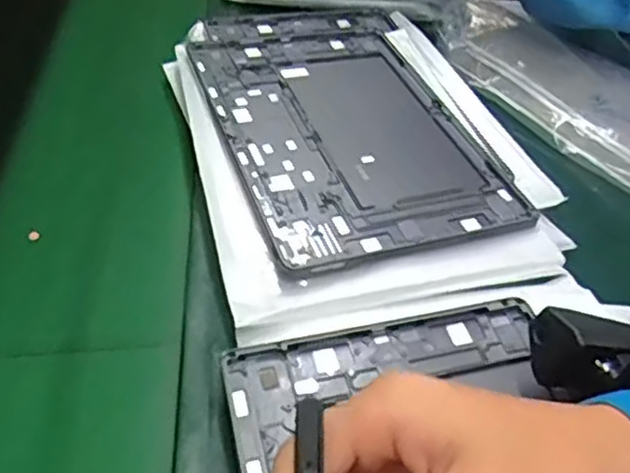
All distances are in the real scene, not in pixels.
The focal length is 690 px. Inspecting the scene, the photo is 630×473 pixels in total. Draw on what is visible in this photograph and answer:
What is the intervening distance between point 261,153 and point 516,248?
17.8 centimetres

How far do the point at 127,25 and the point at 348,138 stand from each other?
252 millimetres

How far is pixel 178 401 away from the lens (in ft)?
1.16

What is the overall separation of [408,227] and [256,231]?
0.09 meters

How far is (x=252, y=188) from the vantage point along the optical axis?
435 mm

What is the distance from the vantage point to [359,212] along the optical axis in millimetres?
433

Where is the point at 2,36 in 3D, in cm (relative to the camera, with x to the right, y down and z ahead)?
(-31.6, -20.2, 70.5)

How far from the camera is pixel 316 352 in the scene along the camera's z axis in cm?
36.5

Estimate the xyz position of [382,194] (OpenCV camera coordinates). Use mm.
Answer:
(44, -28, 447)

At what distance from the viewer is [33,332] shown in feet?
1.27

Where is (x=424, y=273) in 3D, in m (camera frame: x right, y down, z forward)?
(0.064, 0.022, 0.403)

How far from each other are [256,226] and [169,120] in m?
0.16

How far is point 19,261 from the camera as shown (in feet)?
1.40

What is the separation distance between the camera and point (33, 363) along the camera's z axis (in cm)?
37.3

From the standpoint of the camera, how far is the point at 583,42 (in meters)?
0.61

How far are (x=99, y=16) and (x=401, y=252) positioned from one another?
14.60 inches

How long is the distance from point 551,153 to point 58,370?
1.253 ft

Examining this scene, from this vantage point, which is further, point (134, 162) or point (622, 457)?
point (134, 162)

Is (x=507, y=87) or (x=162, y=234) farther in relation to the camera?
(x=507, y=87)

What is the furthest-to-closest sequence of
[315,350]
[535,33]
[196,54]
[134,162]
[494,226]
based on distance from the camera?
1. [535,33]
2. [196,54]
3. [134,162]
4. [494,226]
5. [315,350]

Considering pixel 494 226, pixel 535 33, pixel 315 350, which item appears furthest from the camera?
pixel 535 33

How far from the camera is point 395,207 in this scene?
0.44m

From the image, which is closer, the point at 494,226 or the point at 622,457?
the point at 622,457
